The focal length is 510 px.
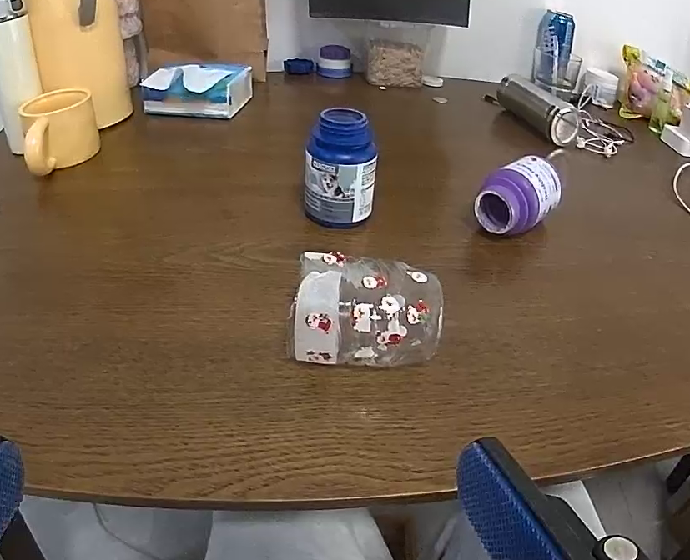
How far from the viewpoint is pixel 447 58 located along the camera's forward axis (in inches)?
35.33

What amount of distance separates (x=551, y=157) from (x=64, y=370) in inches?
25.10

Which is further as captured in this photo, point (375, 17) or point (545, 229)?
point (375, 17)

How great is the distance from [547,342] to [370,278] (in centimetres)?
16.2

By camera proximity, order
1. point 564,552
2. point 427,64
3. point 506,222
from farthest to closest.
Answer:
point 427,64, point 506,222, point 564,552

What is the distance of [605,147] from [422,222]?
42.2 cm

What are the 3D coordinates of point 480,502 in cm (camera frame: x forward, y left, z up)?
(10.1, -3.1, -4.7)

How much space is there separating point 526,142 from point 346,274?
499 millimetres

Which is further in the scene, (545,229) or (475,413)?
(545,229)

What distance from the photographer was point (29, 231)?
432 millimetres

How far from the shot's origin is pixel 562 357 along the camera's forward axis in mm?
364

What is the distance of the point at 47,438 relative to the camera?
26.5 cm

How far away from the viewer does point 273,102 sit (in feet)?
2.369

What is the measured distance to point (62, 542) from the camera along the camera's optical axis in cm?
84.5

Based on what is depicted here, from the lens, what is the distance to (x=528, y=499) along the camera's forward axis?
8.7 centimetres

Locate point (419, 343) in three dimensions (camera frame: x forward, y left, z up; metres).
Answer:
(0.318, -0.047, -0.039)

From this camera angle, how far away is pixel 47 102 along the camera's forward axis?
0.540 metres

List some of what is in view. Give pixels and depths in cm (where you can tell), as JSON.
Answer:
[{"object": "clear plastic cup", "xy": [365, 317]}, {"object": "brown table", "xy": [93, 345], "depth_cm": 33.1}, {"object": "blue bottle", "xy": [340, 167], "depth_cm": 43.0}, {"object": "yellow mug", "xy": [57, 130], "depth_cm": 50.6}, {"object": "purple bottle", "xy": [518, 197], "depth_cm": 44.7}]
